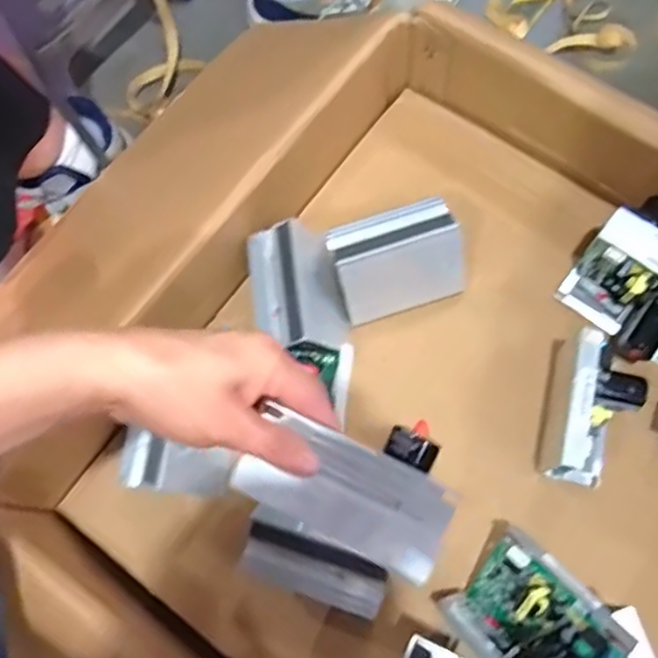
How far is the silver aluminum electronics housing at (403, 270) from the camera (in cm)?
58.3
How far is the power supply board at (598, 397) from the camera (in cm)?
53.8
